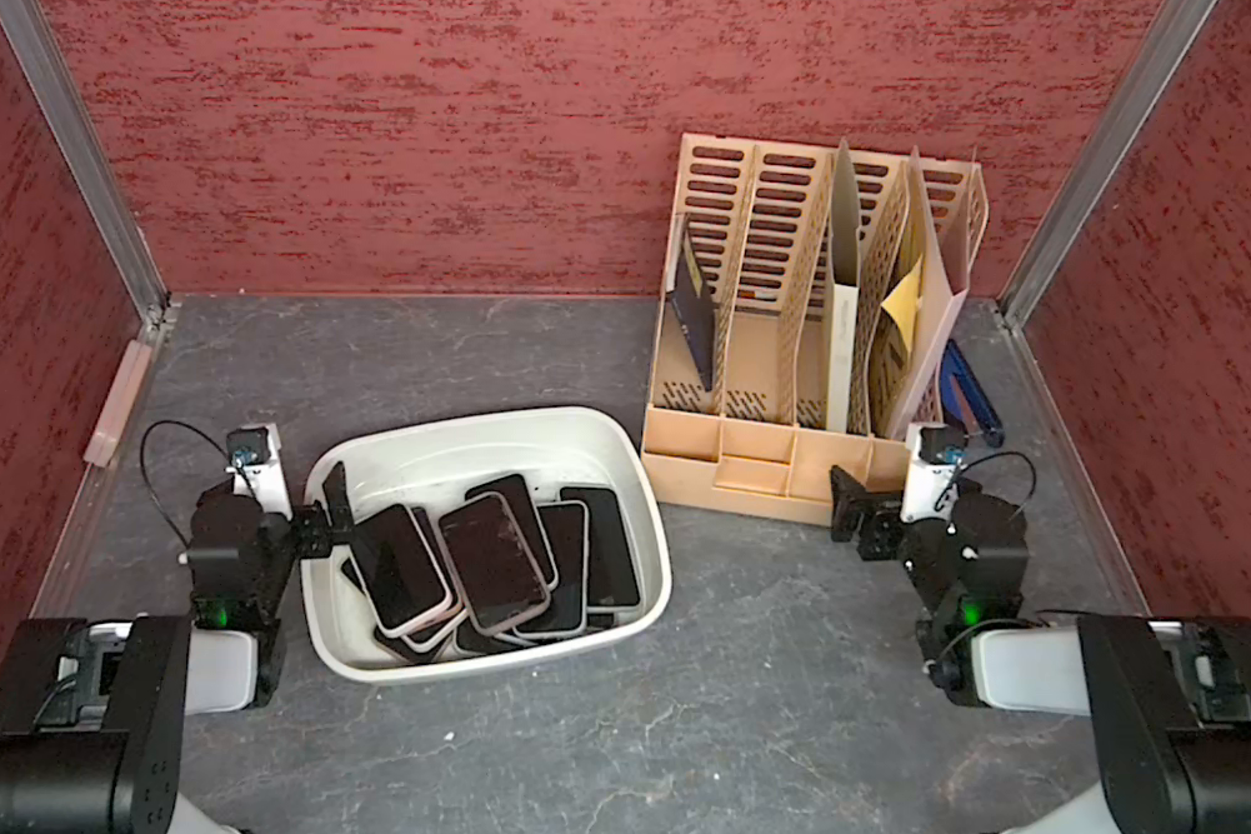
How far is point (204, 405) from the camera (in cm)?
112.7
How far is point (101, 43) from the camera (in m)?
0.99
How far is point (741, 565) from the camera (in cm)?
99.1
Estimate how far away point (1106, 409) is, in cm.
108.6
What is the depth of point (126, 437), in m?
1.09
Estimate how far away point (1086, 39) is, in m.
0.98
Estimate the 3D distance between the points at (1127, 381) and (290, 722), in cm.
99.6
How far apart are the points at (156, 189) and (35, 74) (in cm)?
18.9
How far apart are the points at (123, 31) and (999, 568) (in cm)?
100.0
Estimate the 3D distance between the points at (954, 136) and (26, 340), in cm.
107.5
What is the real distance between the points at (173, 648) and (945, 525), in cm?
60.0
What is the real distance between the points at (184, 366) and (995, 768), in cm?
101.3
